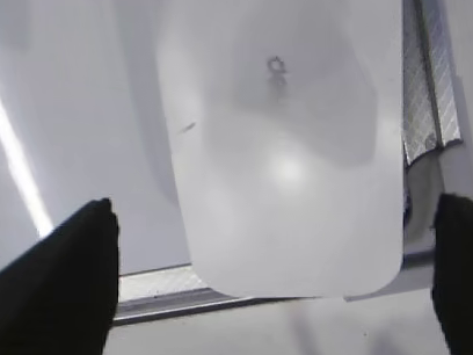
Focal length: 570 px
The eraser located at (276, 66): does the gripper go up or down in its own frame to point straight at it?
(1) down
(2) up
(2)
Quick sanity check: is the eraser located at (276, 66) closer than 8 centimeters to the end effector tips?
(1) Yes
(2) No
(1)
